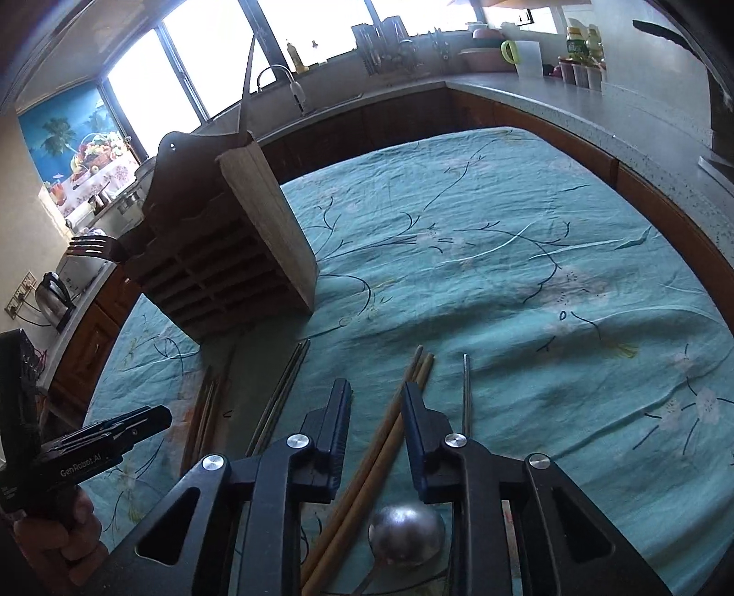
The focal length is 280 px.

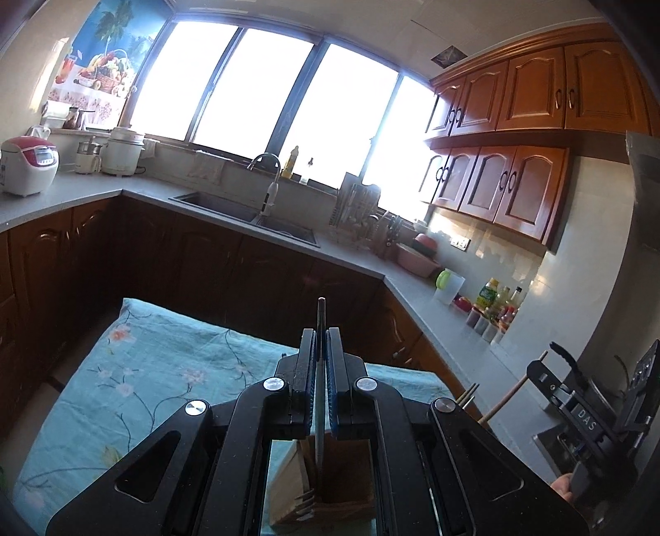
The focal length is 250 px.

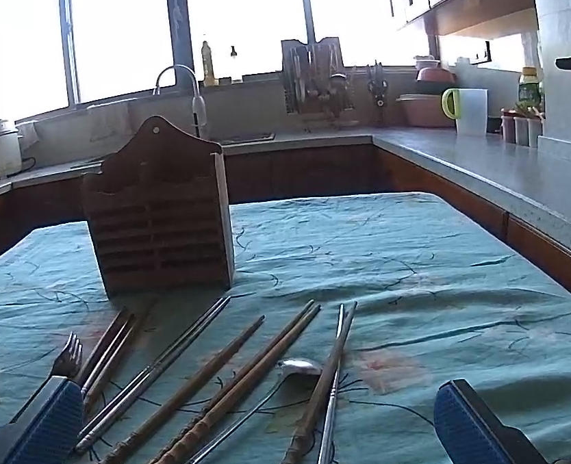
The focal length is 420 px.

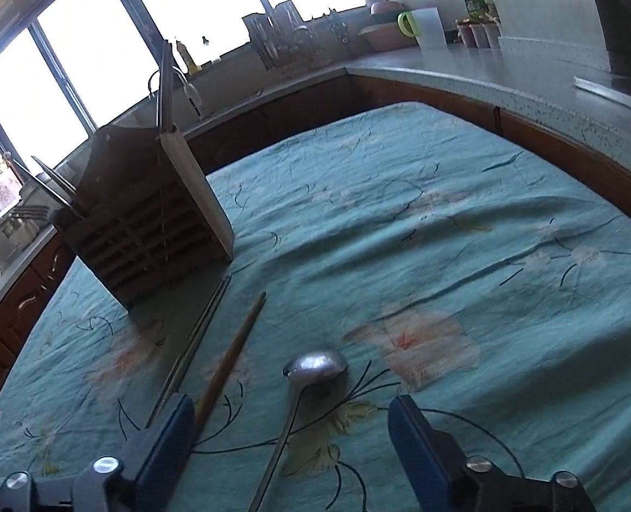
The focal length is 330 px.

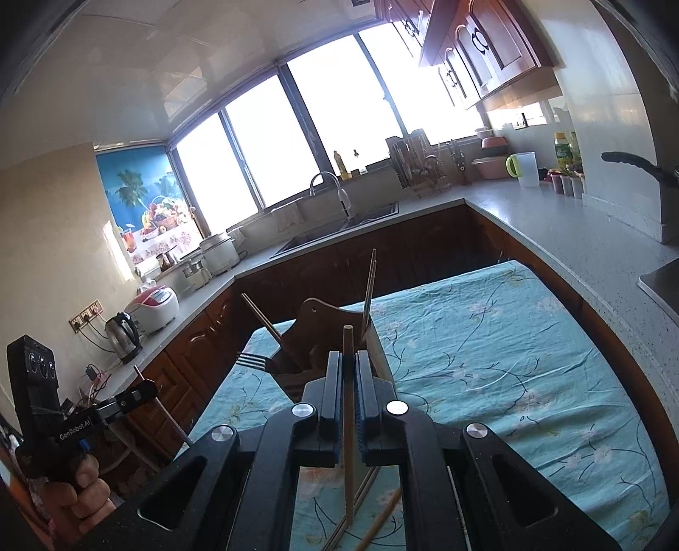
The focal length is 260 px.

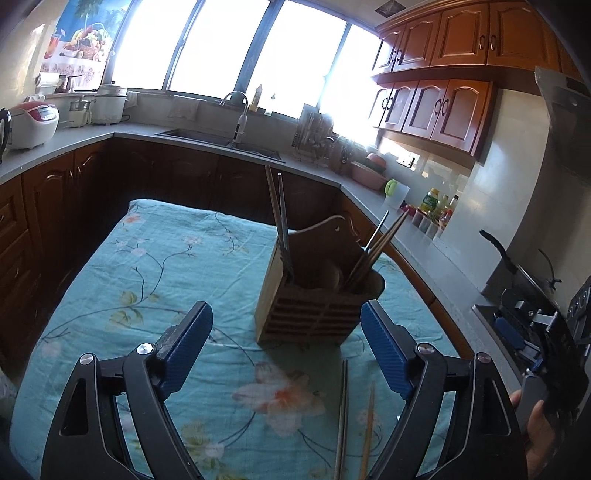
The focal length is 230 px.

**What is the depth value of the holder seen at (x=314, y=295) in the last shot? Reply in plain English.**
The camera is 10.2 inches from the holder seen at (x=314, y=295) in the last shot.

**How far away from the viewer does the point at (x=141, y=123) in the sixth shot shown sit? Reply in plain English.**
That's 52.8 inches.

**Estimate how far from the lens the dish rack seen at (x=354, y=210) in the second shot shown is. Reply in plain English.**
Depth: 58.1 inches.

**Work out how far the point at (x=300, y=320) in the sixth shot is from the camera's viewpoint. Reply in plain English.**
That's 11.1 inches.

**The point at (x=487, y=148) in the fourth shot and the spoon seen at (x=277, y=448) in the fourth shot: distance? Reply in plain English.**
roughly 13.9 inches

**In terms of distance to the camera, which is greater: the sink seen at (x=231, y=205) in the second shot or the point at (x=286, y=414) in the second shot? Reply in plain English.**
Looks like the sink seen at (x=231, y=205) in the second shot.

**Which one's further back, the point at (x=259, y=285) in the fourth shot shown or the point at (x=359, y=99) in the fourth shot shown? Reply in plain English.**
I'd go with the point at (x=359, y=99) in the fourth shot shown.

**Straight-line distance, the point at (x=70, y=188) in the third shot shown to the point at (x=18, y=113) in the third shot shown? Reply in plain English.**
43.2 inches

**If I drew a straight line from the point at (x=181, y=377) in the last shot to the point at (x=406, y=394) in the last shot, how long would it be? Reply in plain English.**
About 3.3 inches apart.

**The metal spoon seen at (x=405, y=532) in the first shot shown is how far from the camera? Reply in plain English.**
The depth is 4.0 inches.

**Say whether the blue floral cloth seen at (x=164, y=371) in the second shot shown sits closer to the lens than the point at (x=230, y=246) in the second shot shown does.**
Yes.

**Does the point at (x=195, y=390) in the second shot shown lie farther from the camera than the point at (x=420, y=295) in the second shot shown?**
No.

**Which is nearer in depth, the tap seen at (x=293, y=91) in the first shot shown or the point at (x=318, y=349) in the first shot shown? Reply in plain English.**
The point at (x=318, y=349) in the first shot shown is closer.

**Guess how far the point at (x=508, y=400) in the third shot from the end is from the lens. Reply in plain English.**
Its depth is about 4.8 inches.

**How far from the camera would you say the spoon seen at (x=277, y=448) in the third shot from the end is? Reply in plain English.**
The depth is 5.7 inches.

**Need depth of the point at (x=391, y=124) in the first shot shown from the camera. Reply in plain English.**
37.1 inches.

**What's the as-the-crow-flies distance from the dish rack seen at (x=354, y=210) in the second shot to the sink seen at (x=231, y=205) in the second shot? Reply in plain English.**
Looks like 28.8 inches.

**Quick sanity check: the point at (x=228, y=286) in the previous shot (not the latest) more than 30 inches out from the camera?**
Yes.

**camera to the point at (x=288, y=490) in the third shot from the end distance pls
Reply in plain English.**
4.9 inches from the camera.

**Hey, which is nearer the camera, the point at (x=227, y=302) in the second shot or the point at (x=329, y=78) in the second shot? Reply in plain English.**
The closer one is the point at (x=227, y=302) in the second shot.

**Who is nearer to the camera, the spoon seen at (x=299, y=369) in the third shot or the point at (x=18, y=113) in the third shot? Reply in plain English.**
I'd say the spoon seen at (x=299, y=369) in the third shot.

